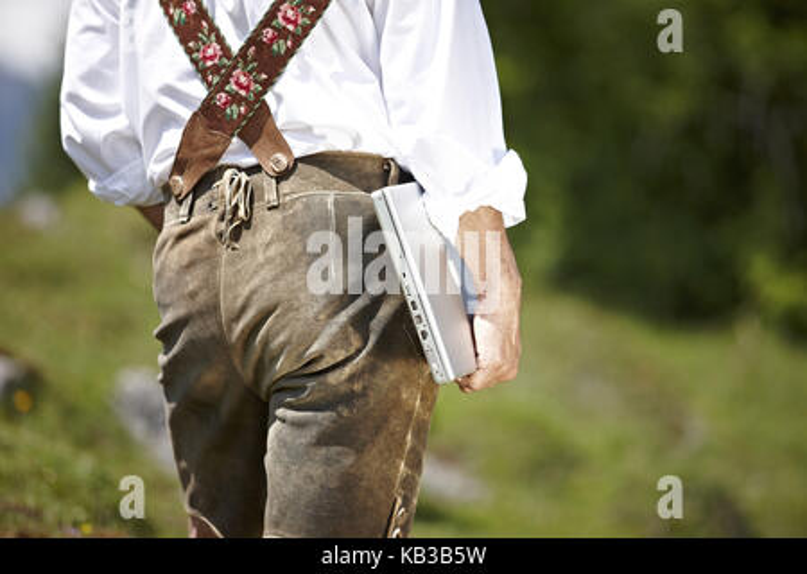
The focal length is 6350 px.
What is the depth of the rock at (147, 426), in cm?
1406.4
